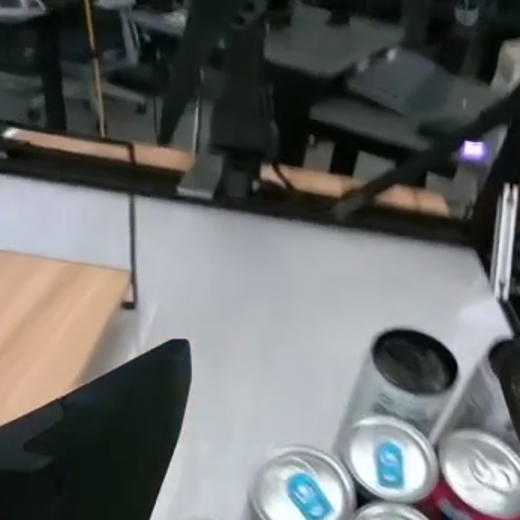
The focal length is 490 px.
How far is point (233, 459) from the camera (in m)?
0.388
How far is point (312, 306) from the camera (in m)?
0.561
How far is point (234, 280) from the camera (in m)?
0.573
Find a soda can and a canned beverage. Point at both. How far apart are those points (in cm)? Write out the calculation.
Soda can: at (385, 516), depth ≈ 23.1 cm
Canned beverage: at (301, 504), depth ≈ 23.5 cm
Difference in the image plane ≈ 4.0 cm
Depth difference = 23.5 − 23.1 = 0.4 cm
Straight-line distance = √(difference in the image plane² + depth difference²) = √(4.0² + 0.4²) = 4.0 cm
